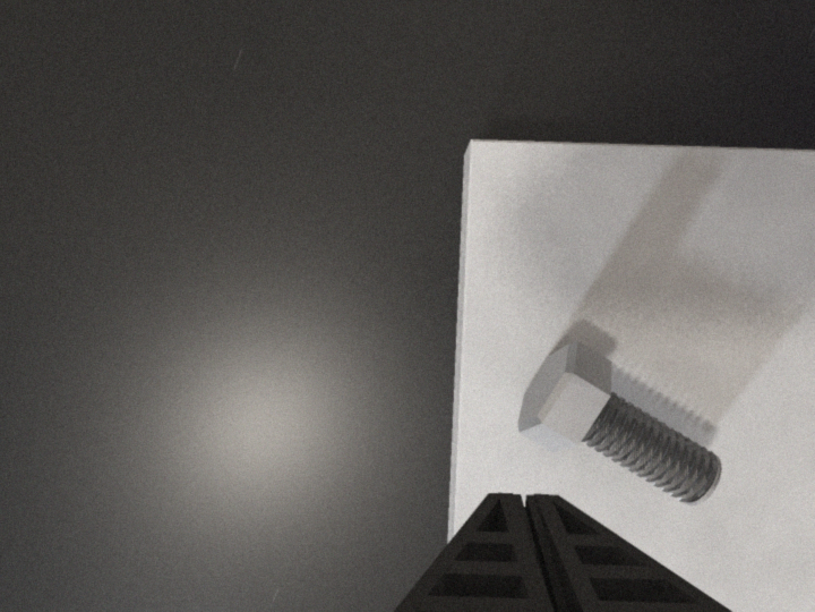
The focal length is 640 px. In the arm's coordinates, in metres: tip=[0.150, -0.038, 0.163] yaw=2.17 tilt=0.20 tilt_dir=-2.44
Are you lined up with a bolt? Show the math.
Bolt: pixel (612, 425)
Spot straight below the gripper: (471, 372)
Gap right in the image: about 0.043 m
Gap up in the image: about -0.011 m
Image right, in the arm's axes = (cos(yaw), sin(yaw)) = (cos(2.17), sin(2.17)) = (-0.564, 0.826)
Image up, in the arm's axes = (-sin(yaw), cos(yaw)) = (-0.826, -0.564)
Move = gap right * image right + gap up * image up = 0.043 * (-0.564, 0.826) + (-0.011) * (-0.826, -0.564) = (-0.015, 0.042) m
New position = tip + move = (0.150, -0.038) + (-0.015, 0.042) = (0.135, 0.004) m
Length of the move = sqrt((-0.015)^2 + 0.042^2) = 0.045 m
Lined up (within 0.02 m)? 0.045 >= 0.02, so no
